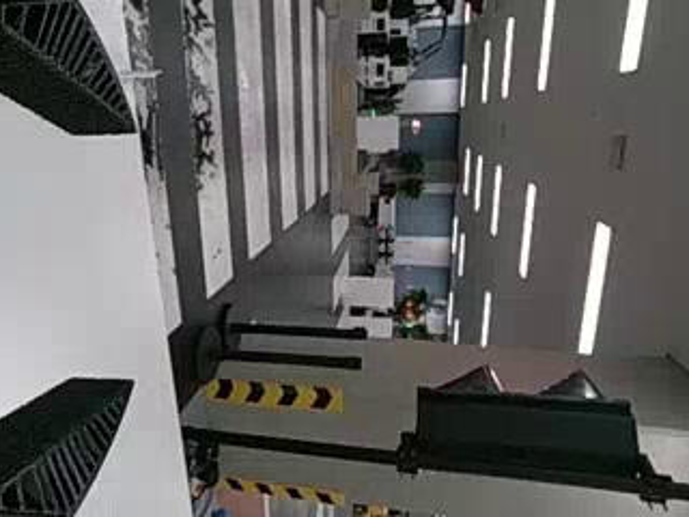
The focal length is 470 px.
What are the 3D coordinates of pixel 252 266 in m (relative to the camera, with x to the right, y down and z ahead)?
(-0.686, 0.056, 3.429)

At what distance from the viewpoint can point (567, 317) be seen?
4835mm

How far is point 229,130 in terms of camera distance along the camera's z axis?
9.384 ft

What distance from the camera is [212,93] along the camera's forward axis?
2598 mm

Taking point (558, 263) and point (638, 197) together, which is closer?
point (638, 197)

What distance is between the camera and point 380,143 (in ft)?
28.91

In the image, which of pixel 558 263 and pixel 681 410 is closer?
pixel 681 410

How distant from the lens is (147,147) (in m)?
1.95

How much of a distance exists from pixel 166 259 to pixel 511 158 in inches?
261.08

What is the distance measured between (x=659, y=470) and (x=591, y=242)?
7.727 ft

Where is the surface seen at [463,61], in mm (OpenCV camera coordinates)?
(3362, -5623, 13581)

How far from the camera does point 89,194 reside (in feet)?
1.71

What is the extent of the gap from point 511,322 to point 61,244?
23.668ft

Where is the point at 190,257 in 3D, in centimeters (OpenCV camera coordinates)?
(-81.8, -0.6, 241.1)

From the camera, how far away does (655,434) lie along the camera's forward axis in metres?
2.34

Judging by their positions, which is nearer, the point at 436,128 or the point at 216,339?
the point at 216,339

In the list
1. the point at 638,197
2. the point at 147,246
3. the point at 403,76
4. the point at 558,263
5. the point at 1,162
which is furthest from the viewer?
the point at 403,76

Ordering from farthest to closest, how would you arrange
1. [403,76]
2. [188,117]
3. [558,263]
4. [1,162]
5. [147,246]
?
[403,76]
[558,263]
[188,117]
[147,246]
[1,162]

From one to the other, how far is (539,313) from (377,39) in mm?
5656

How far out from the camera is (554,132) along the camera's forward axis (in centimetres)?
543.7

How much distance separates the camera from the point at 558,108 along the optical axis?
210.76 inches

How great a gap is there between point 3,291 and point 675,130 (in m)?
3.64

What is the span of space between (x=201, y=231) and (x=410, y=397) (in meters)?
1.46
